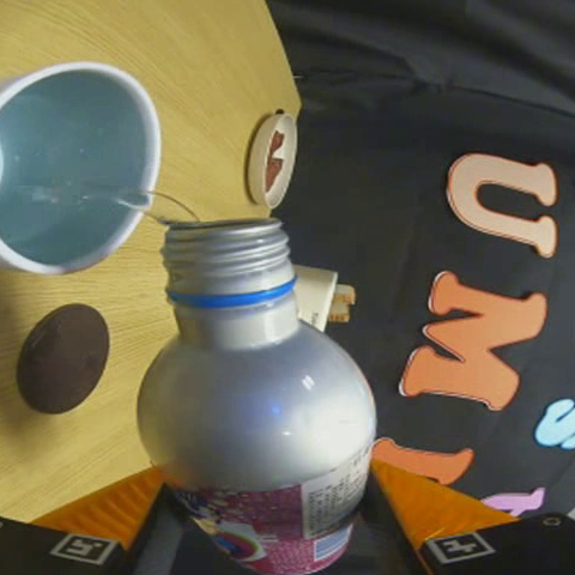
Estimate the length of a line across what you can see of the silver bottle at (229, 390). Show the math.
True size ≈ 6.6 cm
Edge pixels: (144, 377), (375, 414)
Size in the image = √((375 − 144)² + (414 − 377)²) = 234 px
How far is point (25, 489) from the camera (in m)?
0.25
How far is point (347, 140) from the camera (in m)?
0.84
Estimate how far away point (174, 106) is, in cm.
30.2
